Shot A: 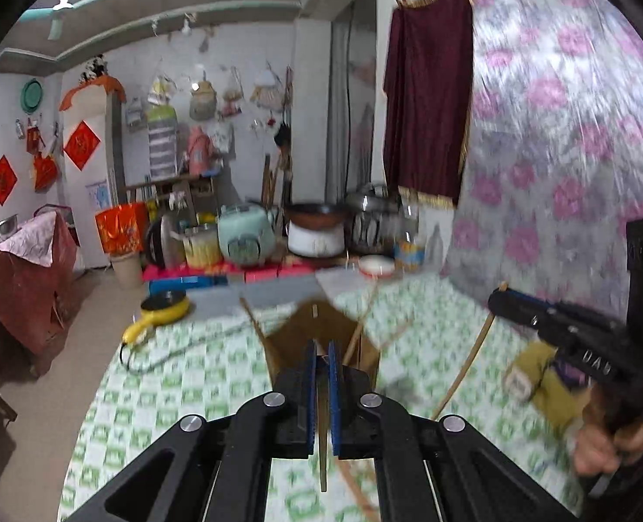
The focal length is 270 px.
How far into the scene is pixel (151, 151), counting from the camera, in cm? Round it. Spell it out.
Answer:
one hundred sixty-six centimetres
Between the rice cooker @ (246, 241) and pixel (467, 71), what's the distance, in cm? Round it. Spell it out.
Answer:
ninety-four centimetres
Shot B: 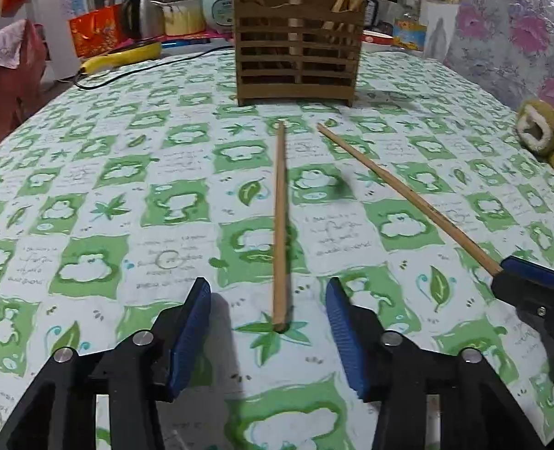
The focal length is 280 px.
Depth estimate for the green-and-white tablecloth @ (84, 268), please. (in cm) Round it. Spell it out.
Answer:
thirteen centimetres
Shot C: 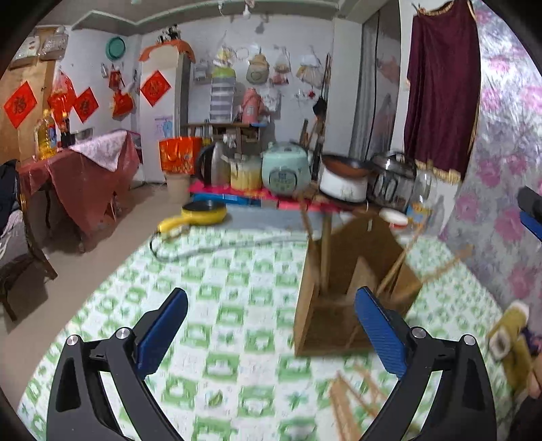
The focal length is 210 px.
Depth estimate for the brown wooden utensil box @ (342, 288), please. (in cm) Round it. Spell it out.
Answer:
twenty-seven centimetres
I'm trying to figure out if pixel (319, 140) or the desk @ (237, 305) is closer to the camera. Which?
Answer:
the desk @ (237, 305)
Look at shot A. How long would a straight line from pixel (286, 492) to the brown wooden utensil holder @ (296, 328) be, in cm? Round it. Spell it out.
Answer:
twenty-three centimetres
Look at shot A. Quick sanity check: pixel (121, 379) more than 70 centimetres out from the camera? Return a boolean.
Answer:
false
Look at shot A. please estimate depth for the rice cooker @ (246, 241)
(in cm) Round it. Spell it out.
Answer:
ninety centimetres
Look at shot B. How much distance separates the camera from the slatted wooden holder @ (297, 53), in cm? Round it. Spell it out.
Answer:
twenty-six centimetres
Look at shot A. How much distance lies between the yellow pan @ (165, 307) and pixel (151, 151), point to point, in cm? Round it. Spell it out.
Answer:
one hundred sixty-eight centimetres
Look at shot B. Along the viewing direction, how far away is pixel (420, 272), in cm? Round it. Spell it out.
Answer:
fourteen centimetres
